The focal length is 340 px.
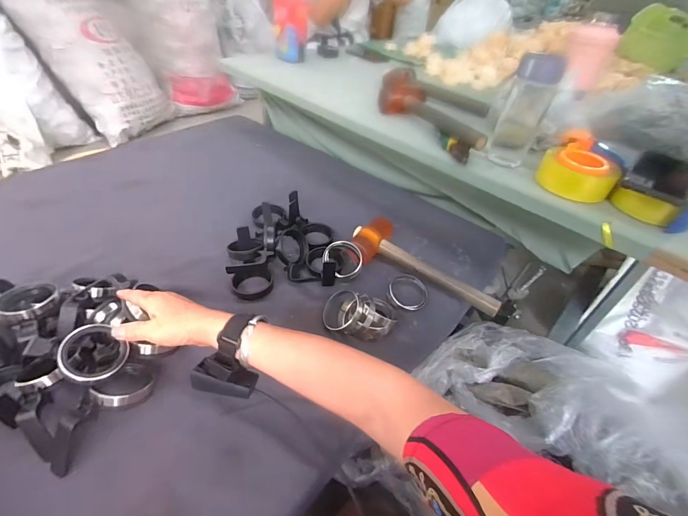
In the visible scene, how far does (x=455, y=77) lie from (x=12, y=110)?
1.929m

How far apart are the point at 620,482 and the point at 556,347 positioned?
0.282 m

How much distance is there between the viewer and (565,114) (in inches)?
26.03

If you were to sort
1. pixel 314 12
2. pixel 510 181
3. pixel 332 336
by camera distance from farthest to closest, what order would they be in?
pixel 314 12 → pixel 510 181 → pixel 332 336

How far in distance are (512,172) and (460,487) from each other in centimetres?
53.7

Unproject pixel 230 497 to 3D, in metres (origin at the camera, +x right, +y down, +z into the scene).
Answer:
(-0.131, 0.275, 0.388)

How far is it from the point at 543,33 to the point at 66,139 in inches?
88.53

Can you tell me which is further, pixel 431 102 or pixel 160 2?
pixel 160 2

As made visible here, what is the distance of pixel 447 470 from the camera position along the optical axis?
0.794 feet

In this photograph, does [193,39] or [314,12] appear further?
[193,39]

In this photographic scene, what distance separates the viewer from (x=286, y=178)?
0.871 metres

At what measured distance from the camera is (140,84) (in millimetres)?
1905

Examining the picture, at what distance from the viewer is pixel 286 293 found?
23.44 inches

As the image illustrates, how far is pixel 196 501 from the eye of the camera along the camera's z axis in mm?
380

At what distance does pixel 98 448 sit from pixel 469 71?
124.1 cm

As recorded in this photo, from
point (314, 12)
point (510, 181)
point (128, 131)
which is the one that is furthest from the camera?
point (128, 131)

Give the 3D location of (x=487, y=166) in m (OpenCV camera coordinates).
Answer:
(0.263, -0.167, 0.617)

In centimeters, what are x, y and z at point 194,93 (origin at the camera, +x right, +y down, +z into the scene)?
(-92.9, -102.4, 209.8)

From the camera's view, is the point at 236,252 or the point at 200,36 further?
the point at 200,36

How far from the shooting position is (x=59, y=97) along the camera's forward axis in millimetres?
1776

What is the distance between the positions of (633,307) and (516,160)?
0.777m

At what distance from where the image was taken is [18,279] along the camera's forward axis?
1.875ft

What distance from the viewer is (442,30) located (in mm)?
1418
